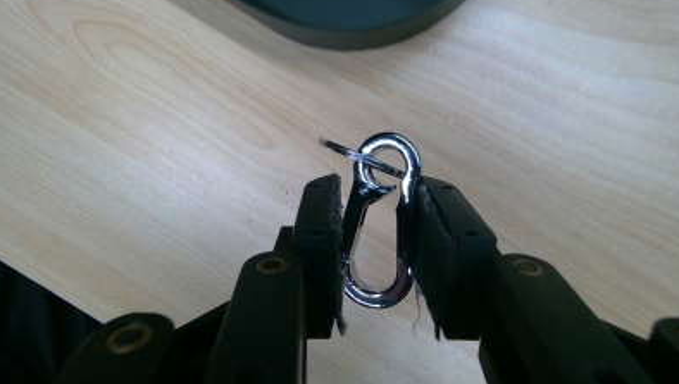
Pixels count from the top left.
Seen from the camera, the small silver clip at <378, 224> lies at a depth of 7.4 inches.
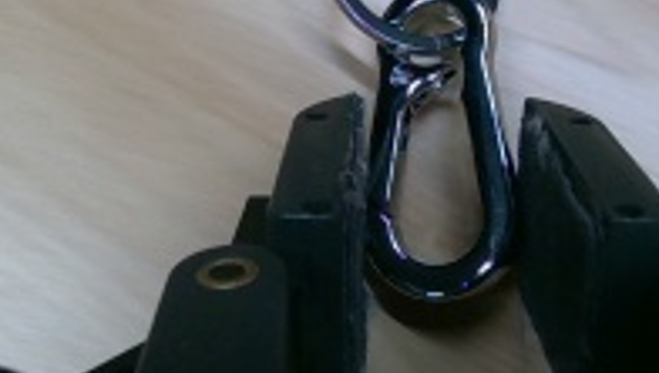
Seen from the camera, the dark metal carabiner clip at <435, 277> lies at a depth of 3.7 inches.
